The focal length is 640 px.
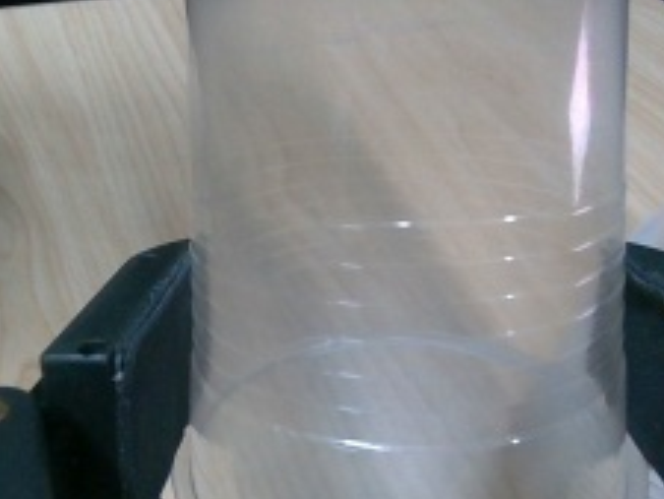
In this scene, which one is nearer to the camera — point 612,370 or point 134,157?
point 612,370

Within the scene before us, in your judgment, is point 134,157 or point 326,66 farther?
point 134,157

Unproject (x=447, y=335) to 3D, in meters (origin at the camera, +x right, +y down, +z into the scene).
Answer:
(0.015, 0.011, 0.085)

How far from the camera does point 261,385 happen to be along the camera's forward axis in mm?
88

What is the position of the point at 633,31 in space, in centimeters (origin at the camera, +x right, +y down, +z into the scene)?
(20.9, -15.2, 44.4)

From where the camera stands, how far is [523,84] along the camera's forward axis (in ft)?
0.274

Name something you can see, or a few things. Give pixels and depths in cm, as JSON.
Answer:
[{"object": "single cup", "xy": [408, 270], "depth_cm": 8.4}]

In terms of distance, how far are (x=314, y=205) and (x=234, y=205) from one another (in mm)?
12

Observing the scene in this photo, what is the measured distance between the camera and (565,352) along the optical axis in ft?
0.291

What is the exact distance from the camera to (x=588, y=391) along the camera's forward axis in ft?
0.298

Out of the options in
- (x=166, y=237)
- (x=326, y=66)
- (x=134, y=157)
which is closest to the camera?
(x=326, y=66)

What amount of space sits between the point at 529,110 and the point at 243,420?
5.7 centimetres

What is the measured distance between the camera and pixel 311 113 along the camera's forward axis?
82 mm

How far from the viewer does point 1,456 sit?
6.3cm

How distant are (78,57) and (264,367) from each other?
31.2 centimetres

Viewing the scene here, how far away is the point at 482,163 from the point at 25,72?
31.6cm

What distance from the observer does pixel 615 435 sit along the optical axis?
94 millimetres

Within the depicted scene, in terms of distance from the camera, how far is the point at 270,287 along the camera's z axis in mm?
87
